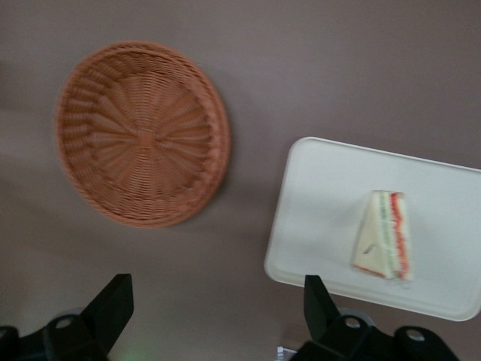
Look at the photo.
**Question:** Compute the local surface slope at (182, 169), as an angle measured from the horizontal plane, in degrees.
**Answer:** 3

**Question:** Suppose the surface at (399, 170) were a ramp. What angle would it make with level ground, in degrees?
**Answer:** 0

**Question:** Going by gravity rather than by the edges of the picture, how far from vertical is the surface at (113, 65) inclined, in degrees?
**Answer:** 32

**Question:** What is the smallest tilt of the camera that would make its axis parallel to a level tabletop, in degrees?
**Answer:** 78

